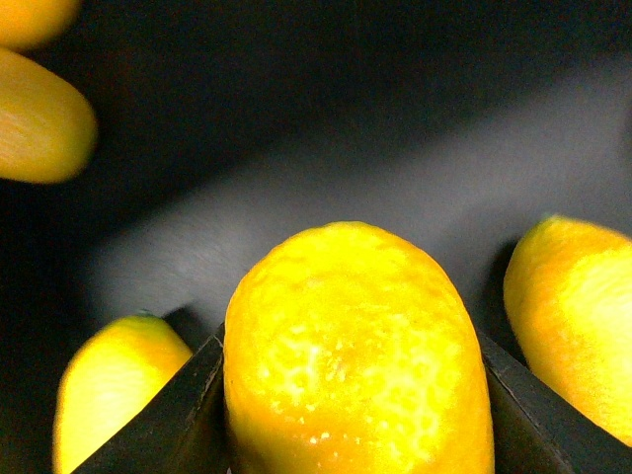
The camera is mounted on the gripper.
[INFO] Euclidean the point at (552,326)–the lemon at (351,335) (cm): 9
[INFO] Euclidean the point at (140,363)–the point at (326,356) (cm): 11
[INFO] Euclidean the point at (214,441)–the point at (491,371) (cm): 5
